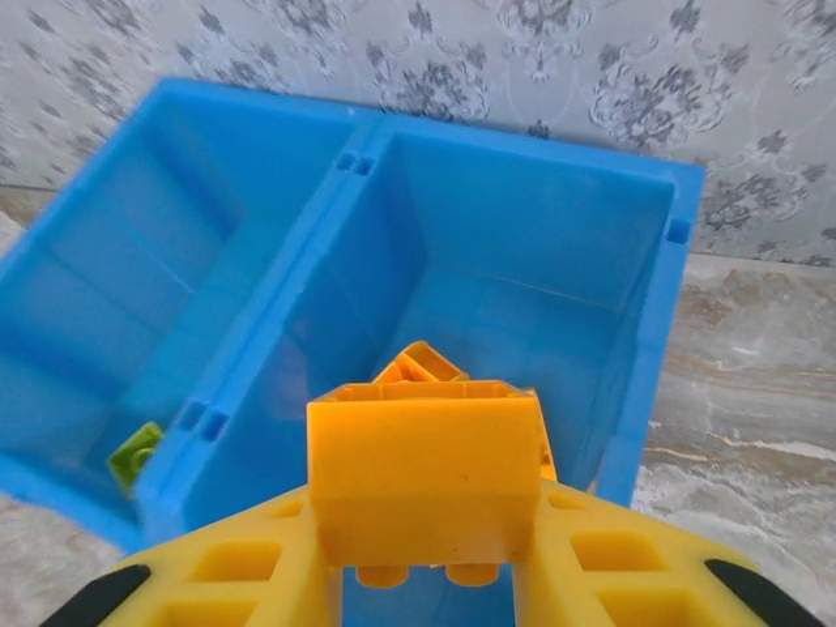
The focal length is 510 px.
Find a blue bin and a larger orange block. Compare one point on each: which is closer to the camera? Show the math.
Blue bin: pixel (254, 247), depth ≈ 37.4 cm
Larger orange block: pixel (425, 469), depth ≈ 7.5 cm
Compare the depths: 7.5 < 37.4
Closer: larger orange block
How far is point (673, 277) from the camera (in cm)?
19.3
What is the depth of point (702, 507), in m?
0.253
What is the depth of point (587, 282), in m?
0.295
